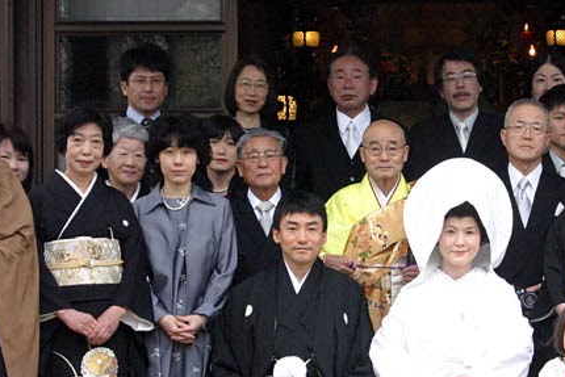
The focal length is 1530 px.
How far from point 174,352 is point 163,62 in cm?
180

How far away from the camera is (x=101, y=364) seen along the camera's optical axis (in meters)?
6.34

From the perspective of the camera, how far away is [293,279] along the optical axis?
6.41 meters

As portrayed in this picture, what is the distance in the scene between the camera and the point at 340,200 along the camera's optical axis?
6925mm

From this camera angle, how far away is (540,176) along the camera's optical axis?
6.90 m

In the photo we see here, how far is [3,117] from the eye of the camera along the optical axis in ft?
27.5

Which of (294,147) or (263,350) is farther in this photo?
(294,147)

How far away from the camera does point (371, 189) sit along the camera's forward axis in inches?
271

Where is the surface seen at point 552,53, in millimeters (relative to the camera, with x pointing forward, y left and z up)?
(8020, -1424, 716)

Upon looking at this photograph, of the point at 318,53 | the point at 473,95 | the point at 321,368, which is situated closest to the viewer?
the point at 321,368

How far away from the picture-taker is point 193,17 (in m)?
8.41

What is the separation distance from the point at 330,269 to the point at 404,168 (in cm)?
108

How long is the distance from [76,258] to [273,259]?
895 mm

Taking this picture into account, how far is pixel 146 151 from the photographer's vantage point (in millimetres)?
6773

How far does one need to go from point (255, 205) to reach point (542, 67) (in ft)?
5.94

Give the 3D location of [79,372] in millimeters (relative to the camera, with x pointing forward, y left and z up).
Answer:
(6334, 828, -753)

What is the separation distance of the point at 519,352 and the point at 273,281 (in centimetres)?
107

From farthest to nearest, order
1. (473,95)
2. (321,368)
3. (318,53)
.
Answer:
(318,53), (473,95), (321,368)

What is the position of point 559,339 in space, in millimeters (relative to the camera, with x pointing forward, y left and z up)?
(6013, -1096, -600)

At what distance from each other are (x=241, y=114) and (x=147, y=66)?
521mm

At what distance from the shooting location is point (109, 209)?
640 cm

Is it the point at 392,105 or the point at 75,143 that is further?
the point at 392,105

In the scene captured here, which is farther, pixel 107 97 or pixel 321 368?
pixel 107 97
